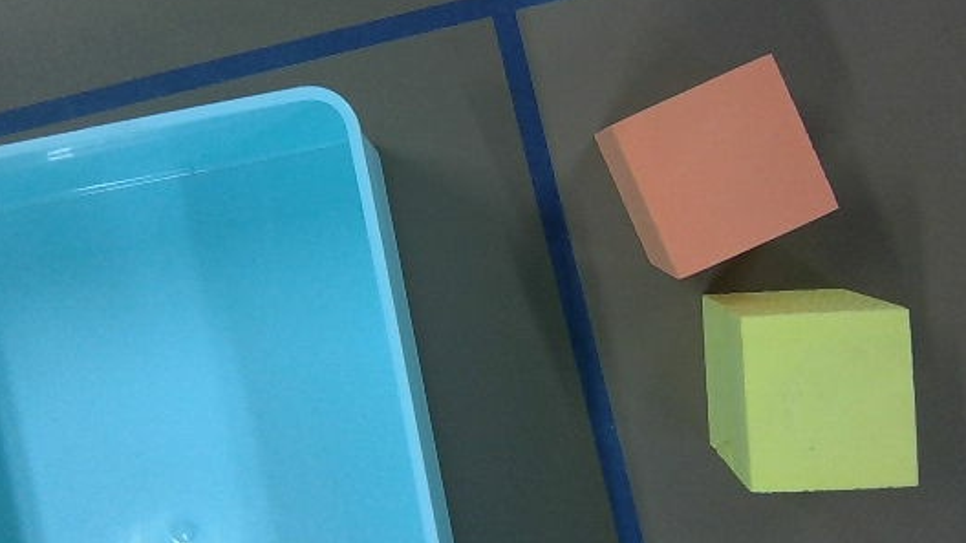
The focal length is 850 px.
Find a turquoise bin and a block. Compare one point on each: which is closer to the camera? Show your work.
Turquoise bin: at (167, 421), depth ~ 36.9 cm
Block: at (716, 169), depth ~ 30.7 cm
Compare the depths: 30.7 < 36.9
Closer to the camera: block
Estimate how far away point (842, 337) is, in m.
0.305
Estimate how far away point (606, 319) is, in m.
0.368
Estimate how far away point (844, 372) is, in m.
0.305
